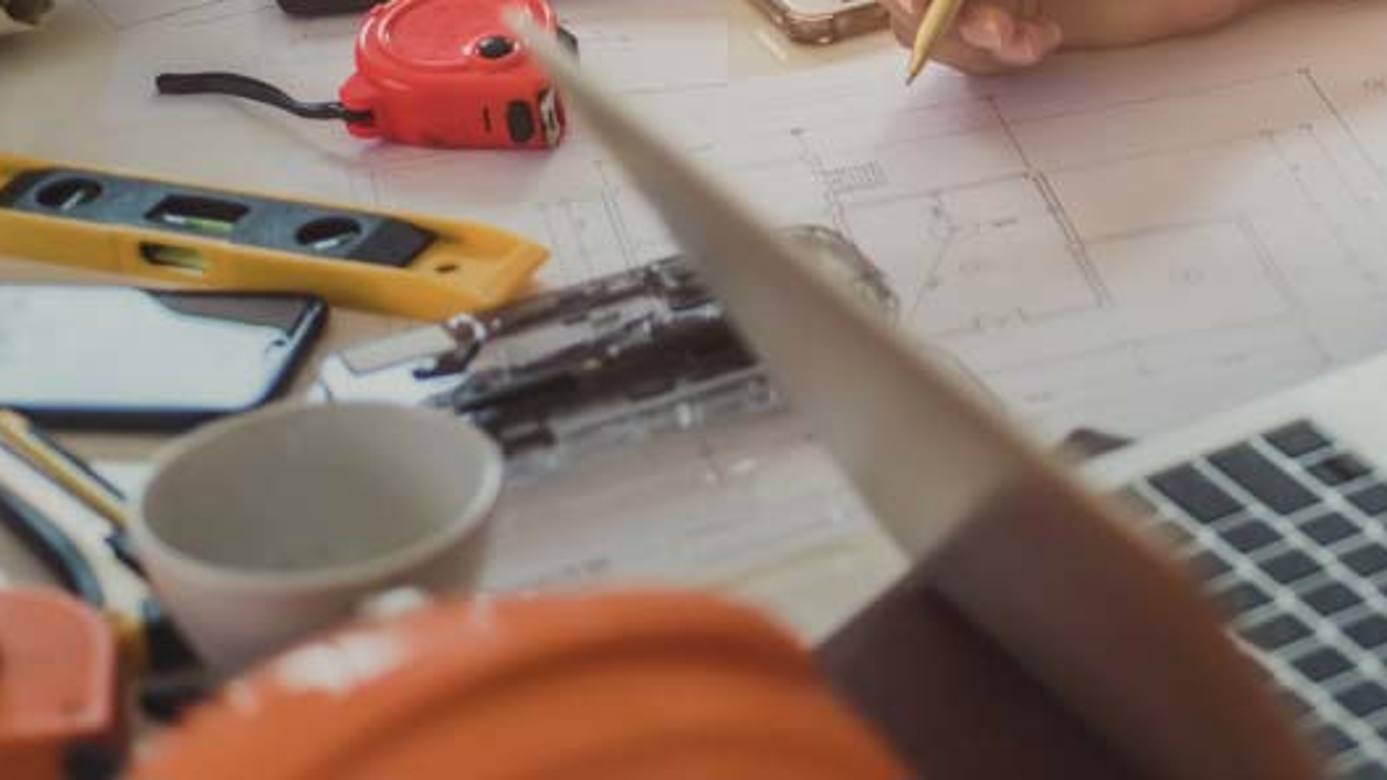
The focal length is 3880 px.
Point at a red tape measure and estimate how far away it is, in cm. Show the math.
Position in the image: (432, 72)
Endpoints: (164, 93), (568, 40)
Size in the image = √((568 − 164)² + (93 − 40)²) = 407 px
Physical size ≈ 12.4 cm
Depth = focal length × physical size ÷ size in the image = 3880 × 12.4 ÷ 407 = 118.2 cm
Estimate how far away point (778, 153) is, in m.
1.187
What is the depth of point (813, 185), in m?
1.169
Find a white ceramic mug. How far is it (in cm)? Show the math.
Position in the image: (311, 521)
Endpoints: (143, 565), (500, 468)
Size in the image = √((500 − 143)² + (565 − 468)²) = 370 px
Physical size ≈ 8.9 cm
Depth = focal length × physical size ÷ size in the image = 3880 × 8.9 ÷ 370 = 93.3 cm
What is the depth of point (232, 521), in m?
0.932
